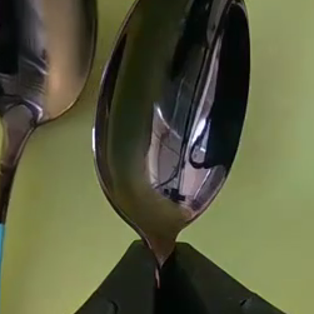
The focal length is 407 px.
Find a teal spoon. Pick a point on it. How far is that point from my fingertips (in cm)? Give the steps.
Where the fingertips would meet: pixel (162, 258), depth ≈ 11.0 cm
Teal spoon: pixel (174, 108), depth ≈ 9.1 cm
Forward = object depth - fingertip depth = 9.1 - 11.0 = -1.9 cm
Right of the fingertips ≈ 0.1 cm
Down from the fingertips ≈ -3.7 cm
Distance = √(forward² + right² + down²) = √((-1.9)² + 0.1² + (-3.7)²) = 4.2 cm
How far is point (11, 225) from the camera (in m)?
0.121
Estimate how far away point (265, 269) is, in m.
0.118
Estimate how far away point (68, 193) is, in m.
0.118
